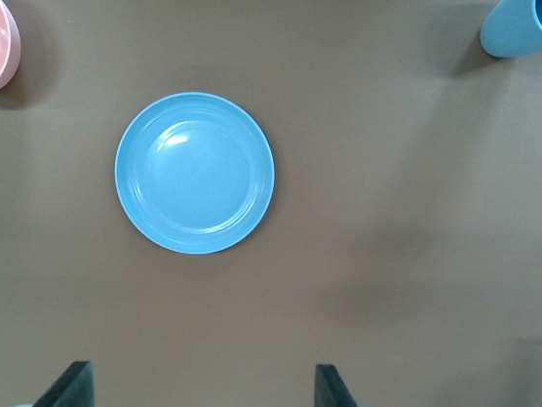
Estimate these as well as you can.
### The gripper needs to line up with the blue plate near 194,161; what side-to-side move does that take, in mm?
left: 35

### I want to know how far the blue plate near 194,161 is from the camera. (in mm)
482

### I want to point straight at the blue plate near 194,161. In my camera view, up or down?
up

